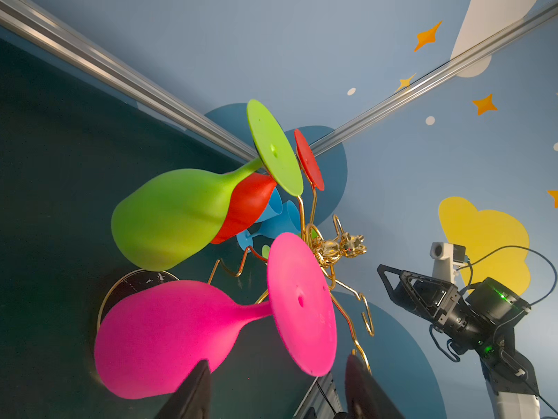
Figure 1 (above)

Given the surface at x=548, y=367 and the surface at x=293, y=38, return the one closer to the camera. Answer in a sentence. From the camera's viewpoint, the closer of the surface at x=548, y=367 and the surface at x=293, y=38 is the surface at x=293, y=38.
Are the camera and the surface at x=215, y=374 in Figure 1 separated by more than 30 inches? No.
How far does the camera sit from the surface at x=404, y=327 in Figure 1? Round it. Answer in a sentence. Relative to the camera, the surface at x=404, y=327 in Figure 1 sits at a depth of 29 inches.
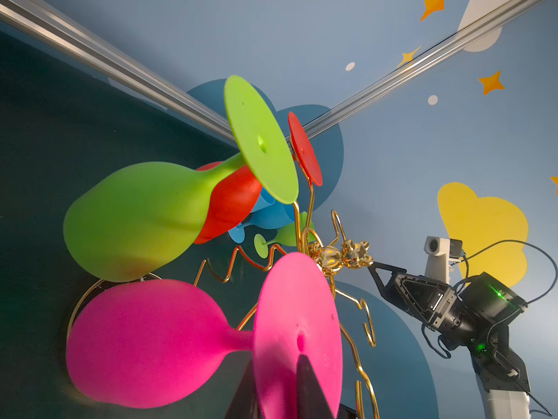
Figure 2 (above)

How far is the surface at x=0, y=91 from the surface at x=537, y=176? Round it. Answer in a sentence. Measured point to point, the surface at x=0, y=91 and the surface at x=537, y=176 are 41 inches apart.
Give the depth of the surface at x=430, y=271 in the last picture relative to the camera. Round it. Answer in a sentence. The range from the camera to the surface at x=430, y=271 in the last picture is 16 inches.
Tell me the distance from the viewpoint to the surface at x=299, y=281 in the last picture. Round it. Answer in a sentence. The camera is separated from the surface at x=299, y=281 in the last picture by 4 inches.
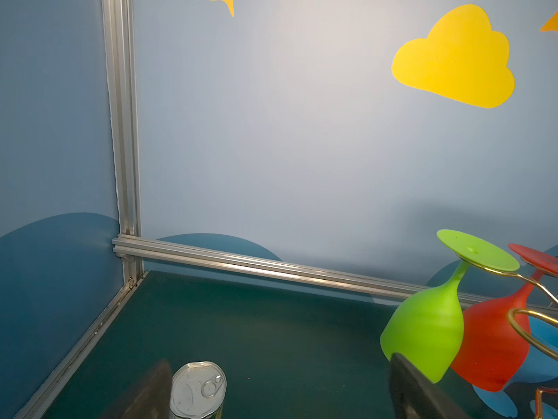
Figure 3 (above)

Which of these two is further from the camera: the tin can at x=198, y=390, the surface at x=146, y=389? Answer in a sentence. Measured from the camera, the farther of the tin can at x=198, y=390 and the surface at x=146, y=389 is the tin can at x=198, y=390.
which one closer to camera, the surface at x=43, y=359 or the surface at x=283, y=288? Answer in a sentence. Of the surface at x=43, y=359 and the surface at x=283, y=288, the camera is closer to the surface at x=43, y=359.
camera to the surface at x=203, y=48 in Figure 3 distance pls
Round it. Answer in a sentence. The surface at x=203, y=48 in Figure 3 has a depth from the camera of 17 inches.
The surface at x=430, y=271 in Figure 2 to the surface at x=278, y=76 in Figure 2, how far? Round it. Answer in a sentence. Between the surface at x=430, y=271 in Figure 2 and the surface at x=278, y=76 in Figure 2, the distance is 20 inches.
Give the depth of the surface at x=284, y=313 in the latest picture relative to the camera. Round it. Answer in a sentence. From the lens, the surface at x=284, y=313 in the latest picture is about 20 inches away.
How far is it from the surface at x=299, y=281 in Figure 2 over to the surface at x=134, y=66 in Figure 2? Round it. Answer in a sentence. The 3D distance between the surface at x=299, y=281 in Figure 2 and the surface at x=134, y=66 in Figure 2 comes to 18 inches.
